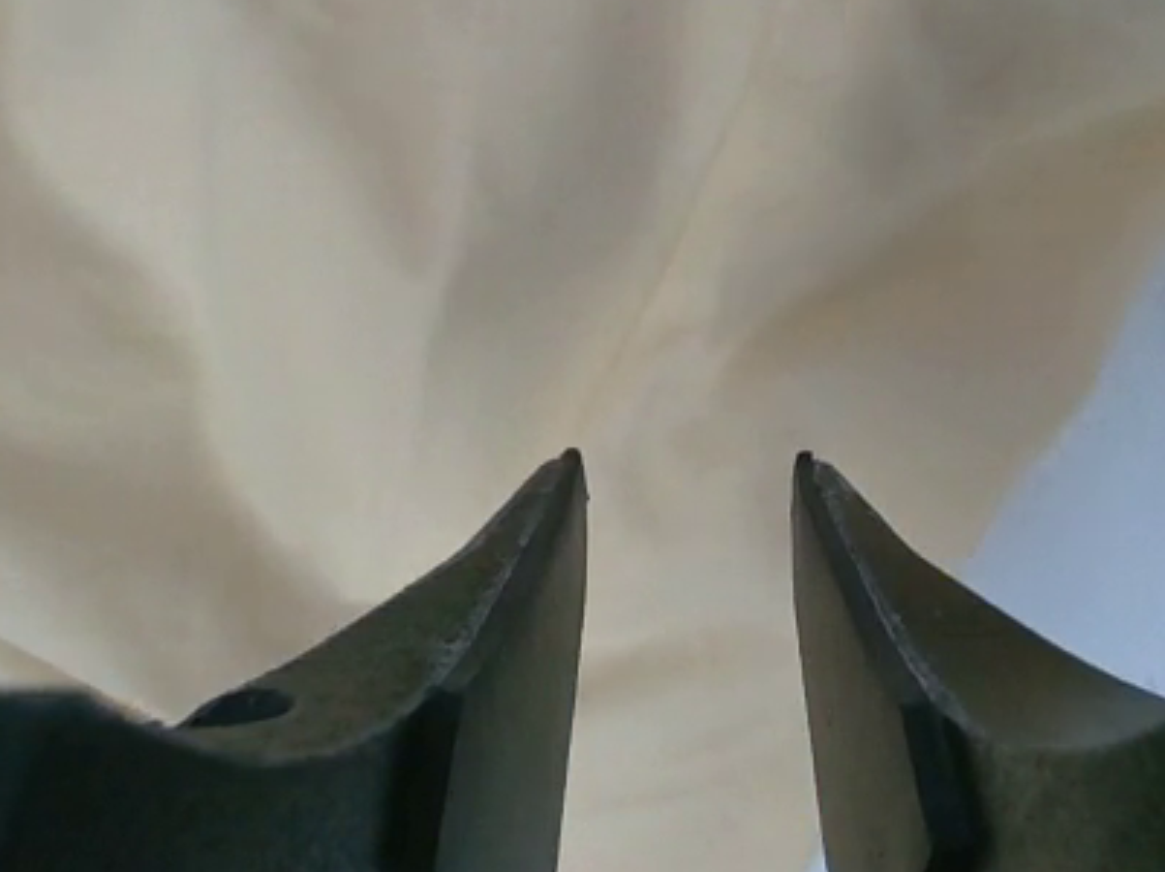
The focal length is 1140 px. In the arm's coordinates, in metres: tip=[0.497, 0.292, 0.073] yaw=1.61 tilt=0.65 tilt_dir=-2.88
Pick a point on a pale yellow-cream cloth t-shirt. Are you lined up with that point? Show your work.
Pale yellow-cream cloth t-shirt: pixel (335, 106)
Where the gripper would land if lowered vertically: (736, 382)
Gap right in the image ≈ -0.070 m
Gap up in the image ≈ 0.047 m
Image right, in the arm's axes = (cos(yaw), sin(yaw)) = (cos(1.61), sin(1.61)) = (-0.039, 0.999)
Image up, in the arm's axes = (-sin(yaw), cos(yaw)) = (-0.999, -0.039)
Move = gap right × image right + gap up × image up = -0.070 × (-0.039, 0.999) + 0.047 × (-0.999, -0.039) = (-0.044, -0.072) m
New position = tip + move = (0.497, 0.292) + (-0.044, -0.072) = (0.453, 0.220) m
Distance to move = √((-0.044)² + (-0.072)²) = 0.084 m
Lined up (within 0.02 m)? 0.084 ≥ 0.02, so no
